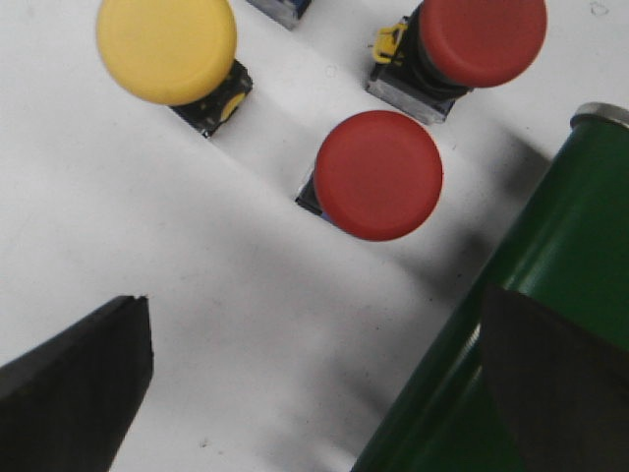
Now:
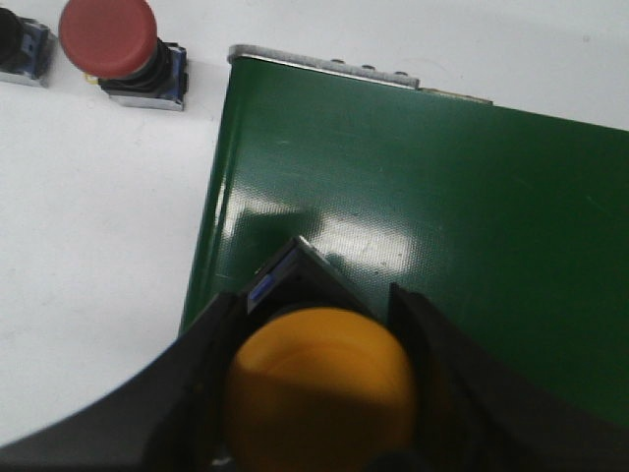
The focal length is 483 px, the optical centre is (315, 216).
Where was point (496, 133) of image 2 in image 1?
out of view
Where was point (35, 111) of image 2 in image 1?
[266, 52]
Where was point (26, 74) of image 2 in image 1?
[290, 9]
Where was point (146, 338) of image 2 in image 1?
[279, 360]
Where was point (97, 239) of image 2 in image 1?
[273, 227]
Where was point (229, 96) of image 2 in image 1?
[575, 163]
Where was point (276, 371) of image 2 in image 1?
out of view
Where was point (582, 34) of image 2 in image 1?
out of view
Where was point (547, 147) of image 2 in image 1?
out of view
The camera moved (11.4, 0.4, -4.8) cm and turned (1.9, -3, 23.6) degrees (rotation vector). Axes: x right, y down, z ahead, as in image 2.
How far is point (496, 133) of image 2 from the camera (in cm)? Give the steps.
Match in image 1: out of view, so can't triangulate
Estimated depth ≈ 20.3 cm
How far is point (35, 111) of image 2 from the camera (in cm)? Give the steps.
Match in image 1: (266, 52)
Lens distortion: small
With the camera's turn undone = (266, 52) rotated by (-1.9, 3, -23.6) degrees = (234, 98)
Shift in x = 234 - 35 = 199 px
Pixels from centre = 234 - 315 = -81 px
Depth = (focal length × move right - pixels from centre × move ahead) / shift = (483 × 11.4 - (-81) × (-4.8)) / 199 = (5506.2 - 388.8) / 199 = 5117.4 / 199 = 25.7 cm
